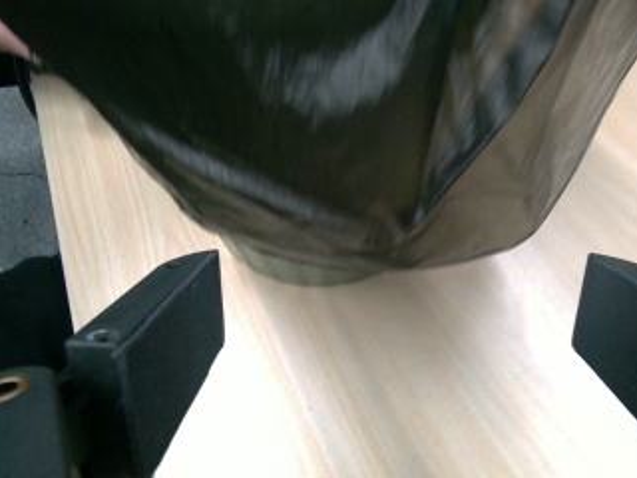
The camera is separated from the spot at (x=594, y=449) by 210 millimeters.
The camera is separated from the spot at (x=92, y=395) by 66 millimeters.
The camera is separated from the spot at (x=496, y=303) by 256 millimeters.
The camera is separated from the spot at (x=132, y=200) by 324 millimeters.
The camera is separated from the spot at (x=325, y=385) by 241 millimeters.
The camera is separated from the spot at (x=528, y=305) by 253 millimeters.
